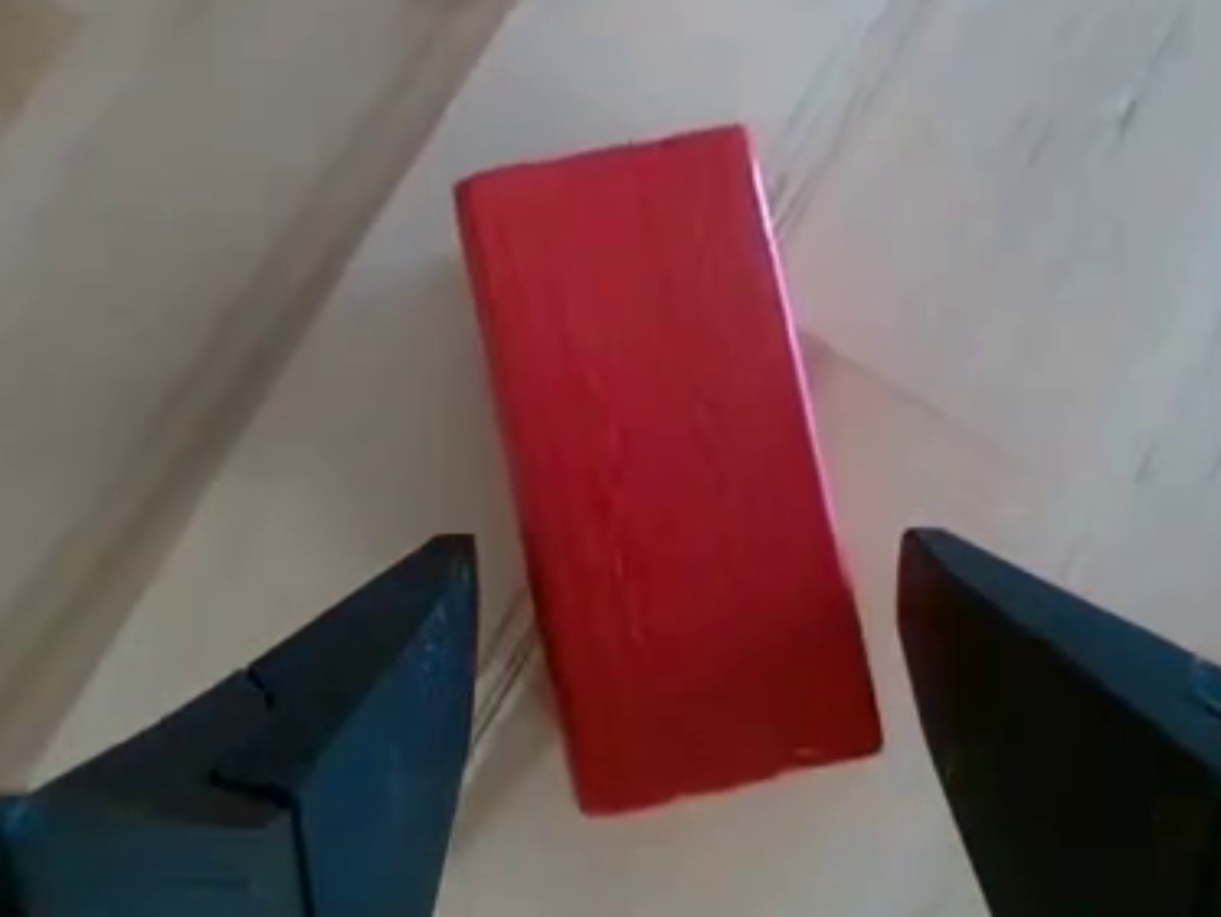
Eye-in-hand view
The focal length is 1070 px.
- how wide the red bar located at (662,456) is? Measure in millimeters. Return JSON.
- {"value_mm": 28}
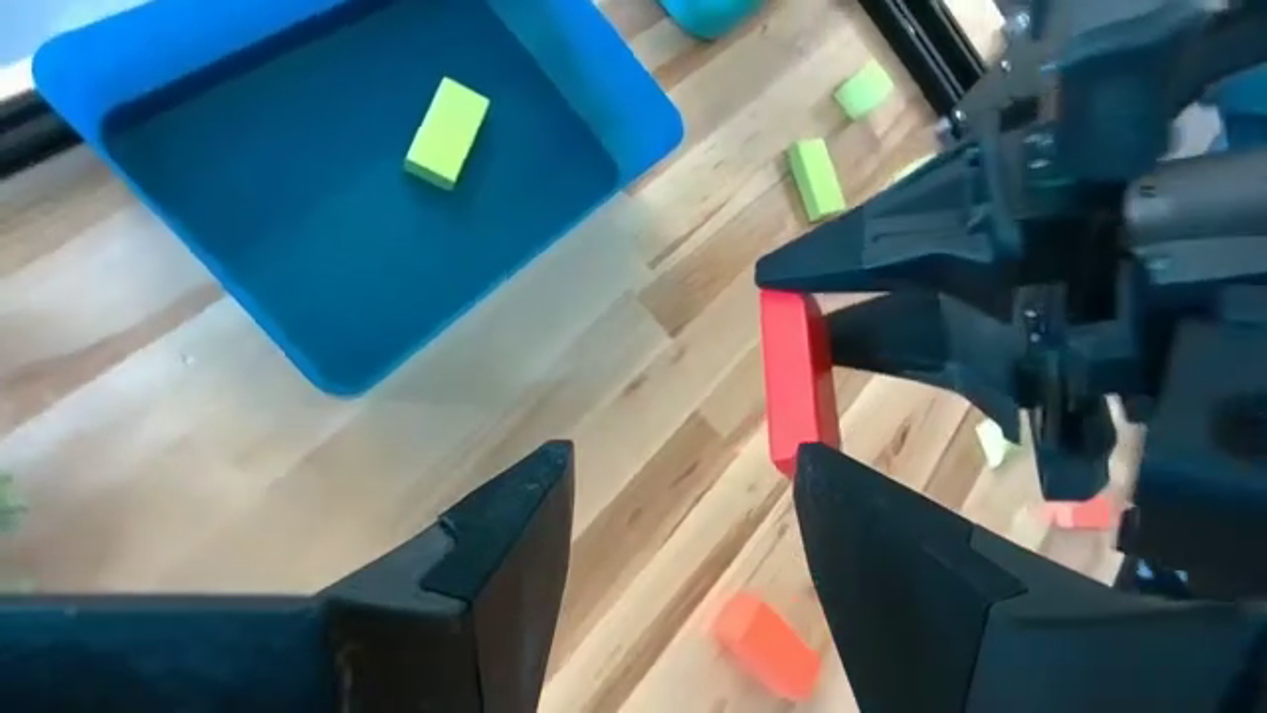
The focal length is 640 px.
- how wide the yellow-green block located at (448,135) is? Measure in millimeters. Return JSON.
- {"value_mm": 30}
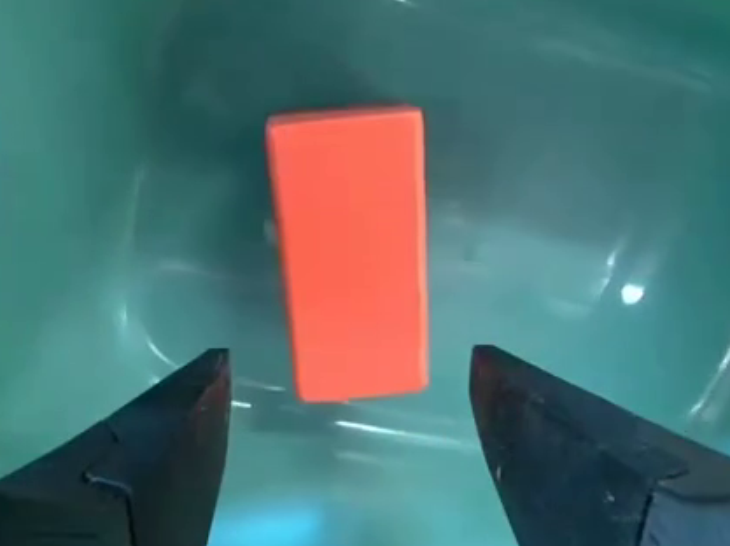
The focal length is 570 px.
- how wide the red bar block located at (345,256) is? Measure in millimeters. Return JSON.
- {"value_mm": 30}
